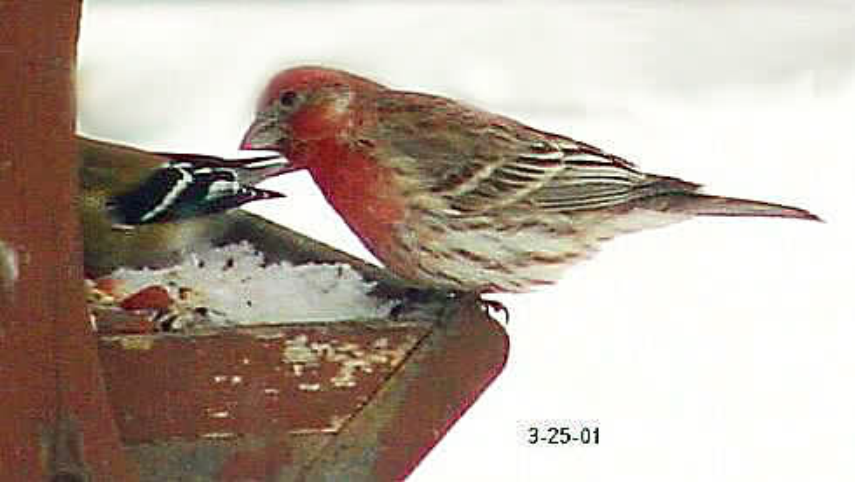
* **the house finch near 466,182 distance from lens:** 48.6 cm
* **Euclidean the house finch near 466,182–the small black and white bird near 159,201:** 7.2 cm
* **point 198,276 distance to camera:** 48.3 cm
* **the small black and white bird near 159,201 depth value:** 48.6 cm
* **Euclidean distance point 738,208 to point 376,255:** 8.6 cm
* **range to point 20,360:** 46.6 cm
